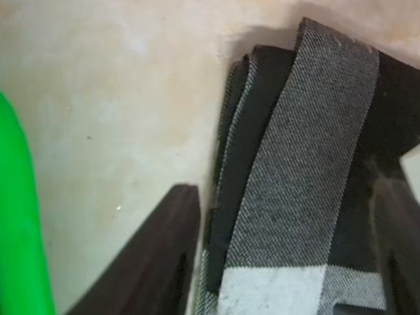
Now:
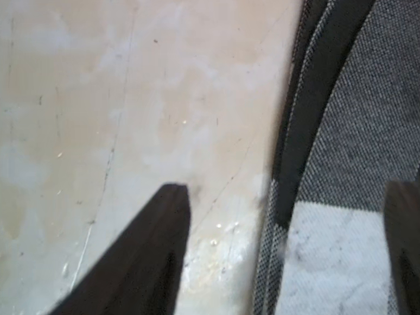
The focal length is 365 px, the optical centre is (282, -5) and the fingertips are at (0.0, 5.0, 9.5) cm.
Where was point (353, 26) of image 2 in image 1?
[270, 102]
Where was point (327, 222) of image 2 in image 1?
[254, 283]
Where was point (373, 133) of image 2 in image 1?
[293, 195]
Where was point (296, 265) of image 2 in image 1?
out of view
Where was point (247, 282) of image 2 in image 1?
out of view
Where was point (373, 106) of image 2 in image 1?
[291, 171]
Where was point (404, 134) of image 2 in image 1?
[322, 192]
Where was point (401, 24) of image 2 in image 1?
[312, 96]
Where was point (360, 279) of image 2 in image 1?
out of view
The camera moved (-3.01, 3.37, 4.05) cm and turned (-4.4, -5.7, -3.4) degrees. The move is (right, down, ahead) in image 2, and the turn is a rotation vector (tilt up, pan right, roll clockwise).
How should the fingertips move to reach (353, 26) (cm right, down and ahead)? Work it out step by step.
Same point in image 1: (270, 102)
Lens distortion: small
With the camera's turn undone = (270, 102) rotated by (4.4, 5.7, 3.4) degrees = (301, 72)
Disparity in x = 301 - 353 = -52 px
Pixels from centre = 301 - 282 = 19 px
Depth = (focal length · move right - pixels from centre · move ahead) / disparity = (365 · (-3.01) - 19 · 4.05) / (-52) = (-1098.65 - 76.95) / (-52) = -1175.6 / (-52) = 22.6 cm
Right of the camera = (x - centre x) · depth / focal length = (353 - 282) · 22.6 / 365 = 4.4 cm
Down from the camera = (y - centre y) · depth / focal length = (26 - (-5)) · 22.6 / 365 = 1.9 cm
From the fingertips = (right, down, depth) - fingertips = (4.4, 1.9, 22.6) - (0.0, 5.0, 9.5) = (4.4, -3.1, 13.1) cm
Between the fingers? no
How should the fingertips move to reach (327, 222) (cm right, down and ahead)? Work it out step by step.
Same point in image 1: (254, 283)
Lens distortion: small
With the camera's turn undone = (254, 283) rotated by (4.4, 5.7, 3.4) degrees = (276, 238)
Disparity in x = 276 - 327 = -51 px
Pixels from centre = 276 - 282 = -6 px
Depth = (focal length · move right - pixels from centre · move ahead) / disparity = (365 · (-3.01) - (-6) · 4.05) / (-51) = (-1098.65 - (-24.3)) / (-51) = -1074.35 / (-51) = 21.1 cm
Right of the camera ≈ 2.6 cm
Down from the camera ≈ 12.3 cm
From the fingertips = (right, down, depth) - fingertips = (2.6, 12.3, 21.1) - (0.0, 5.0, 9.5) = (2.6, 7.3, 11.6) cm
Between the fingers? no
